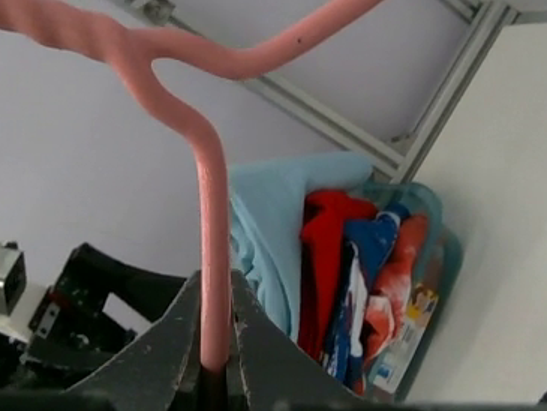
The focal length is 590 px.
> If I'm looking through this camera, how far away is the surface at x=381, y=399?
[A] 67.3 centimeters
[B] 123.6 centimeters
A
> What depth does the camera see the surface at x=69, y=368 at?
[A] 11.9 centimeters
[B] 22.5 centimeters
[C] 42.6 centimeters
C
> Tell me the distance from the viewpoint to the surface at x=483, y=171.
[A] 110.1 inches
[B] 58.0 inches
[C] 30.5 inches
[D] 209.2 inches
C
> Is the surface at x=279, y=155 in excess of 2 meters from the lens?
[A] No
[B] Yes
A
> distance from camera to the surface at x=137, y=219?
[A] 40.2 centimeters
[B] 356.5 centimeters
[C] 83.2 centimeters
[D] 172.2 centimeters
C
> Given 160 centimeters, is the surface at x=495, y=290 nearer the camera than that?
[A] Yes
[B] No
A
